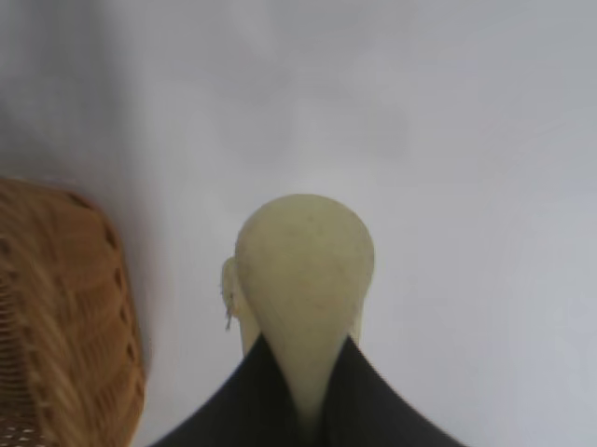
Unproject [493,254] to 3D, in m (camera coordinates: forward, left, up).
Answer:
(0.229, -0.093, -0.019)

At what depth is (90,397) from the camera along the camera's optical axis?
0.651 feet

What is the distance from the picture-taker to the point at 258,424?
0.222ft

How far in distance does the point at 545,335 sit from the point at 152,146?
0.718 feet

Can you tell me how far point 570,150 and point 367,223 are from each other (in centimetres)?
9.6

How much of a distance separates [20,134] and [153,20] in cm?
9.5

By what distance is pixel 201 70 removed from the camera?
230 mm

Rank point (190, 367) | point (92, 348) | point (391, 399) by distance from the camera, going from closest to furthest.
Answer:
point (391, 399)
point (92, 348)
point (190, 367)

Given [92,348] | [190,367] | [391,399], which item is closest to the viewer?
[391,399]

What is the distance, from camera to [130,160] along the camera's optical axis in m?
0.247

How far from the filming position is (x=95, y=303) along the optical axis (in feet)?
0.703

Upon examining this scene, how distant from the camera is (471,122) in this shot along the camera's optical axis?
216 mm

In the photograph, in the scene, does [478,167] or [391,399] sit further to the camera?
[478,167]

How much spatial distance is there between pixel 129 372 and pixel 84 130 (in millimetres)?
127

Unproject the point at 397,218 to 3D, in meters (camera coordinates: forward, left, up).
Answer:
(0.232, -0.047, -0.001)

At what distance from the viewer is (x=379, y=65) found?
0.709ft

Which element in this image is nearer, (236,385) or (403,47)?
(236,385)

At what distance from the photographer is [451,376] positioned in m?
0.248

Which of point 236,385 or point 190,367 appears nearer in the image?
point 236,385

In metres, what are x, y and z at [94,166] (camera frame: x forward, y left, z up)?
(0.250, 0.110, 0.026)

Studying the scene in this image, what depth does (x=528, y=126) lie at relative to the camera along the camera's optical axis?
212 mm

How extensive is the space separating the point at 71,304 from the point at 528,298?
20.8 cm

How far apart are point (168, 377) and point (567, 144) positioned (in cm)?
24.2
